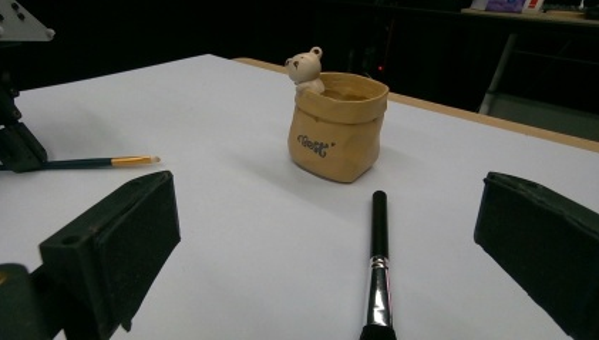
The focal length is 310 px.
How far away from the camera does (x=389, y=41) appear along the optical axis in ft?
6.255

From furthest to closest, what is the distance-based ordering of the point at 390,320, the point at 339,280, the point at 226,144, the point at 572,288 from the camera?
the point at 226,144 > the point at 339,280 > the point at 390,320 > the point at 572,288

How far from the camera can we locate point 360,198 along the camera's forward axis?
0.256 m

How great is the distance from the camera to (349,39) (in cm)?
154.2

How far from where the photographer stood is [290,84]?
1.689 feet

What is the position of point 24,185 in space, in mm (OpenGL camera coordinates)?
(-233, -13, -260)

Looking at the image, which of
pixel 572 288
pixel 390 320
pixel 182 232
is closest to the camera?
pixel 572 288

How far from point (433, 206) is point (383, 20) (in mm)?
1917

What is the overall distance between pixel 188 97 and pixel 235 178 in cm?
23.1

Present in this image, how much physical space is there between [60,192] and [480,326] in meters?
0.313

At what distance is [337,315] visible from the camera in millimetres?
168

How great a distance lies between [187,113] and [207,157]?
0.122 meters

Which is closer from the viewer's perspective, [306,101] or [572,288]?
[572,288]

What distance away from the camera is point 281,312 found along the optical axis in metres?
0.169

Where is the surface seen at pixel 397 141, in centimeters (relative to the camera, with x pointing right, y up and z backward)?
(11.0, 3.2, -34.6)

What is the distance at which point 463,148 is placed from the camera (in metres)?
0.333

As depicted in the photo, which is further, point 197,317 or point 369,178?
point 369,178

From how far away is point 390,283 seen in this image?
0.610 ft

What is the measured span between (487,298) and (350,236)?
0.287 feet

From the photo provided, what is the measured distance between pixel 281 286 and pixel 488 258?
13.8cm

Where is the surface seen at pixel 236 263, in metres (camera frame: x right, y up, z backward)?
(-0.040, -0.060, -0.196)

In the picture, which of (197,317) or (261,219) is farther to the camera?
(261,219)

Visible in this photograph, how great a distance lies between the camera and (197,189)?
0.856 feet
